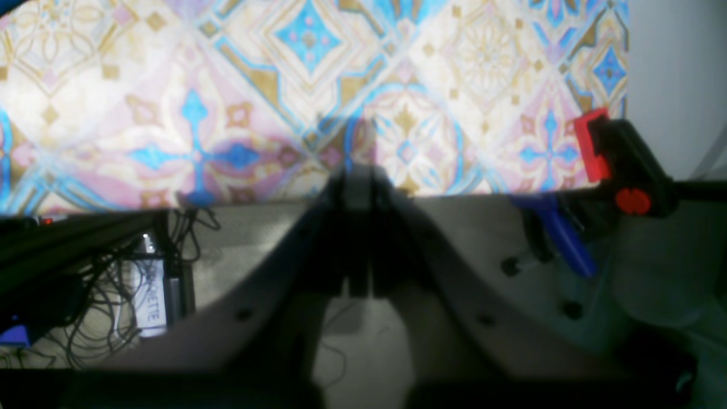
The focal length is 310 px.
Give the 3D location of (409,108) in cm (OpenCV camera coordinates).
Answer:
(3.0, -6.3, 20.4)

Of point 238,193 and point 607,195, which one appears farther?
point 607,195

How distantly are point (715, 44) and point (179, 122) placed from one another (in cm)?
53.5

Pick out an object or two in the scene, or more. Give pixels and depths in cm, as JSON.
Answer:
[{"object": "blue-handled clamp", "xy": [562, 232], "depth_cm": 30.6}, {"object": "red clamp", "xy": [587, 144], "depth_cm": 24.6}]

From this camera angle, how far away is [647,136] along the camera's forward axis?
1.005 feet

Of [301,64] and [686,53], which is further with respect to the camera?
[686,53]

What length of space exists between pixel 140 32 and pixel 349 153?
0.122 m

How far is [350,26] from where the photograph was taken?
18.7 cm

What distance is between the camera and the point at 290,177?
181 mm

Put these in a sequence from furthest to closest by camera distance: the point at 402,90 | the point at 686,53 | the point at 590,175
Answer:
the point at 686,53 → the point at 590,175 → the point at 402,90

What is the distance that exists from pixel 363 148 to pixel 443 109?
6.4 cm

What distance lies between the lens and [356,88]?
0.191 m

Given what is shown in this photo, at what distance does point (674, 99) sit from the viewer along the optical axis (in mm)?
317

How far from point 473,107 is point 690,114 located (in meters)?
0.299

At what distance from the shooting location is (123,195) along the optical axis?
6.09 inches

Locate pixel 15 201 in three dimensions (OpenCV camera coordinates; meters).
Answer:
(-0.162, -0.002, 0.142)

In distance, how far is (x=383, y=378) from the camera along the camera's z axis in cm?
106.9

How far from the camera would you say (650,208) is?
22.4 centimetres
